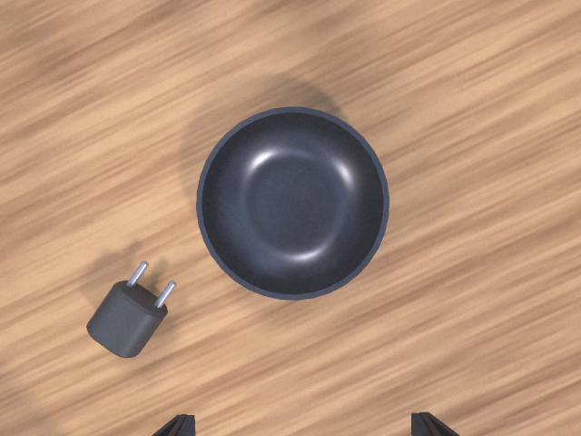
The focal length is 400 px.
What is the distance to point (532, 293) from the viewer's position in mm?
226

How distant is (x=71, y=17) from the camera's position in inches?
9.25

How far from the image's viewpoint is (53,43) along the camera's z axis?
0.236 metres

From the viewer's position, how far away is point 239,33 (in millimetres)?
231

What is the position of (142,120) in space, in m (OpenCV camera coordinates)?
(-0.086, -0.057, 0.234)

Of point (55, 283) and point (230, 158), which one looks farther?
point (55, 283)

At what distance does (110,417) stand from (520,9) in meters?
0.331

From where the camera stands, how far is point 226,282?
23.4cm

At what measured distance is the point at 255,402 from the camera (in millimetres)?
235

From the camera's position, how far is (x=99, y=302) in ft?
0.780

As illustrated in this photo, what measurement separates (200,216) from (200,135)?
0.053 meters

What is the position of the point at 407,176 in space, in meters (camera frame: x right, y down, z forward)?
(0.066, -0.023, 0.228)

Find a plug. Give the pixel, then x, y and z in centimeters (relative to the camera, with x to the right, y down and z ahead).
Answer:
(129, 315), at (-8.4, 5.1, 21.1)

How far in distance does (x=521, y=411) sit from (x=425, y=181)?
0.462 feet

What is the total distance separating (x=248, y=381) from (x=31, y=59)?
0.747 feet

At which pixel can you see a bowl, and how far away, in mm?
(292,203), 227 mm

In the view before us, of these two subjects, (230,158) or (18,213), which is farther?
(18,213)

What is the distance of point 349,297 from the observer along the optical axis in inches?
9.09
